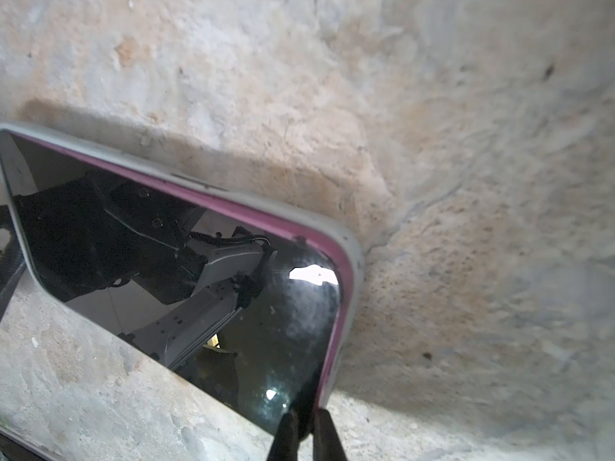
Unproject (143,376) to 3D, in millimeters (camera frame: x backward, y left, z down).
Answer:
(-149, 88, 73)

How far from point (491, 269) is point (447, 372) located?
32mm

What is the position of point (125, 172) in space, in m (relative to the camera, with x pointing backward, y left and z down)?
(-0.095, 0.058, -0.017)

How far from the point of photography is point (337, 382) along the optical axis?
100 millimetres

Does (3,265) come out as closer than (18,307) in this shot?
Yes

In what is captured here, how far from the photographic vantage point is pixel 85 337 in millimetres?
161

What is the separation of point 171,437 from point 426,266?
0.169 metres

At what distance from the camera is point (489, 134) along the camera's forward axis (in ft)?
0.214

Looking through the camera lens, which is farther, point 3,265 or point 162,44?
point 3,265

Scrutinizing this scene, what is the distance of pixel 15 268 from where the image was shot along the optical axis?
5.38 inches

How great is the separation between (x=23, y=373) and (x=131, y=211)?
0.235 m

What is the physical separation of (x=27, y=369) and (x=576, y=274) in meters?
0.324

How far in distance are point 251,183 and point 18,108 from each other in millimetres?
112

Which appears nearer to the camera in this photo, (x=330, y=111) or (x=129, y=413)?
(x=330, y=111)

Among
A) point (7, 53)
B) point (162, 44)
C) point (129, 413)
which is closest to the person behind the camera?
point (162, 44)

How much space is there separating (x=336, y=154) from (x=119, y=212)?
77 millimetres

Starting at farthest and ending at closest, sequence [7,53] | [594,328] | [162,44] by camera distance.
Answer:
[7,53] > [162,44] > [594,328]

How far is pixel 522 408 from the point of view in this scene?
0.078 m

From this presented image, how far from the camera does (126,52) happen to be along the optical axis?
0.095 meters

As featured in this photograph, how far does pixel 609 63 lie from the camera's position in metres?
0.056

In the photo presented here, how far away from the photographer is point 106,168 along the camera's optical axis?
0.317 ft

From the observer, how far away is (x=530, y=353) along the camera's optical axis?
0.240 ft

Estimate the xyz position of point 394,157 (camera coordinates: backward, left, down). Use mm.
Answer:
(-74, -21, -16)
